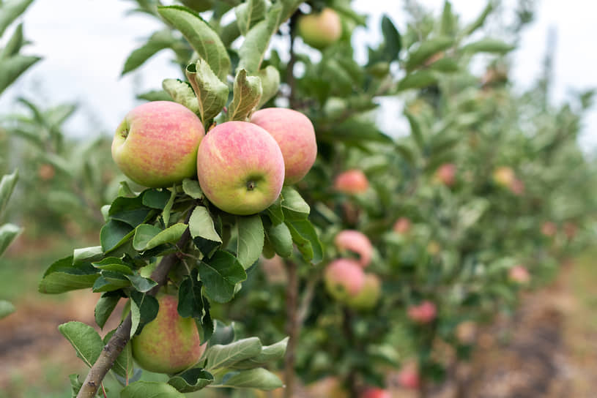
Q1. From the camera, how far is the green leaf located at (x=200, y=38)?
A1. 602 millimeters

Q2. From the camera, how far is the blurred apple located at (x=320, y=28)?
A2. 909 millimeters

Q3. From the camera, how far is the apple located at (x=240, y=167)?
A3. 558 millimeters

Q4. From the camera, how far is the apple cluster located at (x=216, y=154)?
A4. 557 millimeters

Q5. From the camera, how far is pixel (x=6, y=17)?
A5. 752 millimeters

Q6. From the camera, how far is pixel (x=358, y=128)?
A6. 926 millimeters

